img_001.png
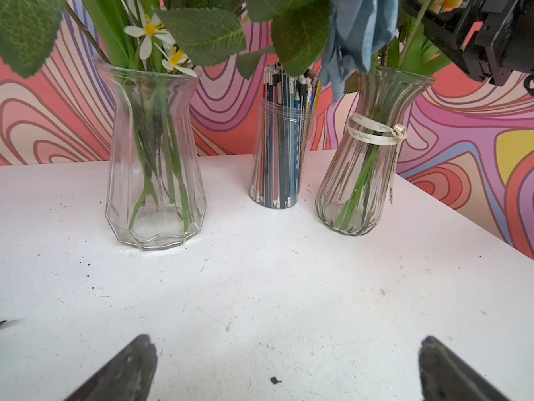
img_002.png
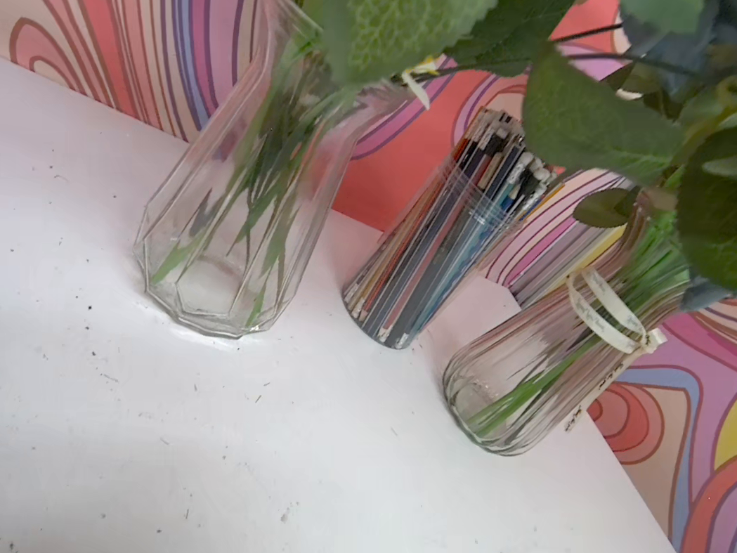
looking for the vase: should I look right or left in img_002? Left
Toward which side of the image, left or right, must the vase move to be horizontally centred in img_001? Left
